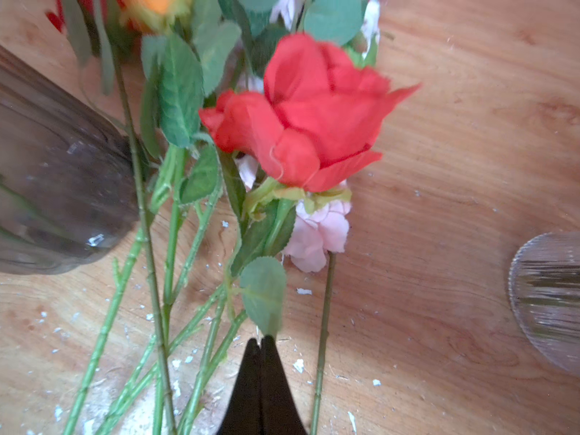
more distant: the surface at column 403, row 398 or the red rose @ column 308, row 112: The surface at column 403, row 398.
